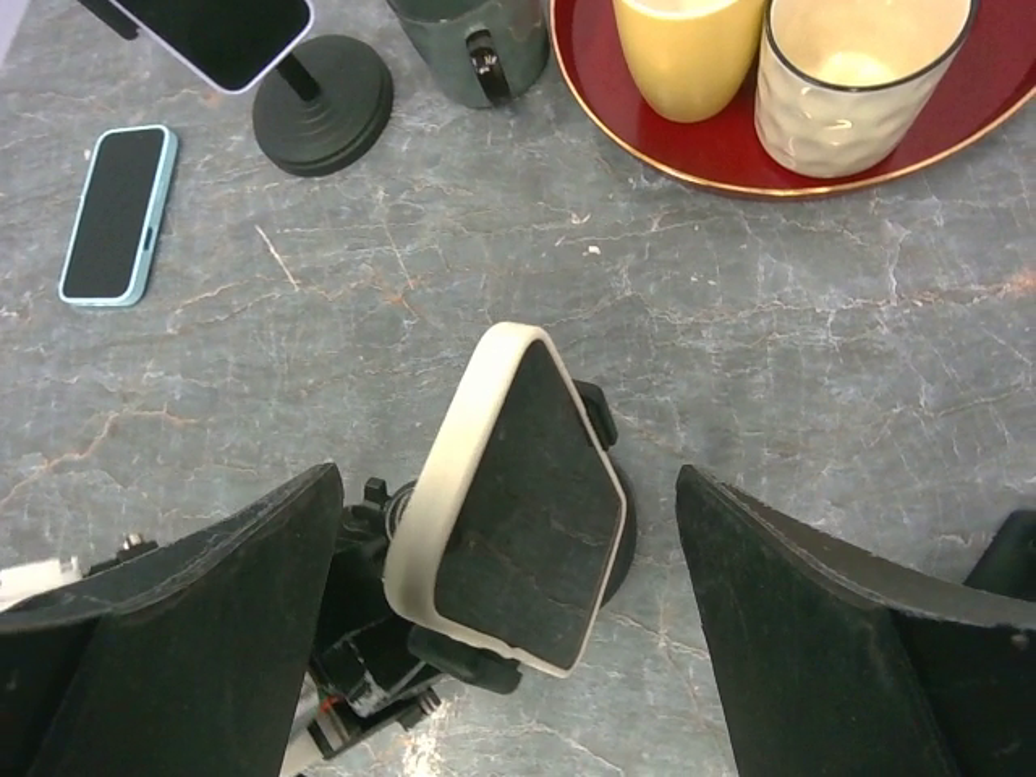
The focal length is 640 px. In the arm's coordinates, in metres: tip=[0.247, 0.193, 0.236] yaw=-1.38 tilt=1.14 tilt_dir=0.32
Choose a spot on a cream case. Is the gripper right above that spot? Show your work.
Cream case: at (518, 502)
Spot straight below the gripper: (519, 483)
Offset right in the picture ≈ -0.002 m
Offset up in the picture ≈ -0.004 m
Picture right, in the arm's axes = (cos(yaw), sin(yaw)) = (cos(-1.38), sin(-1.38)) = (0.190, -0.982)
Picture up, in the arm's axes = (-sin(yaw), cos(yaw)) = (0.982, 0.190)
Move = offset right * picture right + offset up * picture up = -0.002 * (0.190, -0.982) + (-0.004) * (0.982, 0.190) = (-0.004, 0.001) m
Goal = tip + move = (0.247, 0.193) + (-0.004, 0.001) = (0.243, 0.194) m
Length of the move = sqrt((-0.004)^2 + 0.001^2) = 0.004 m
Lined up (within 0.02 m)? 0.004 < 0.02, so yes
